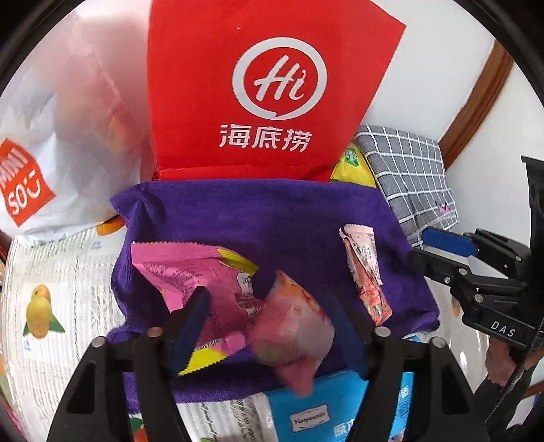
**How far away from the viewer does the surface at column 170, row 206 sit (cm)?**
21

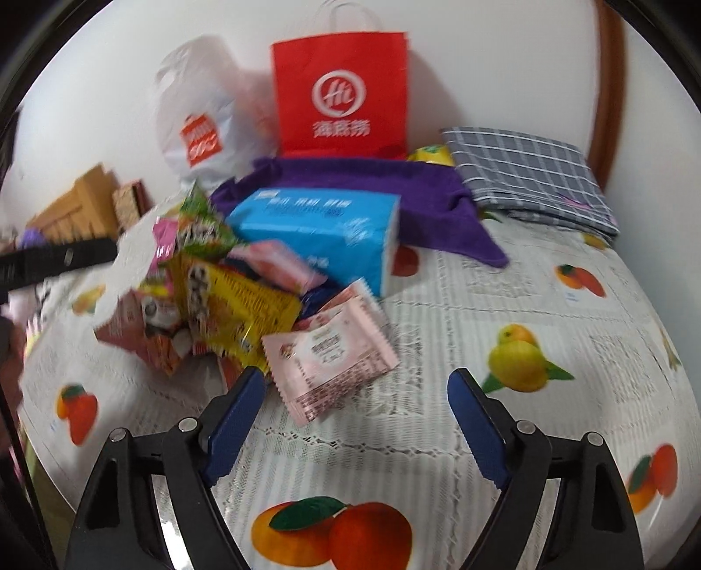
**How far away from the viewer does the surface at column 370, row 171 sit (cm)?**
42

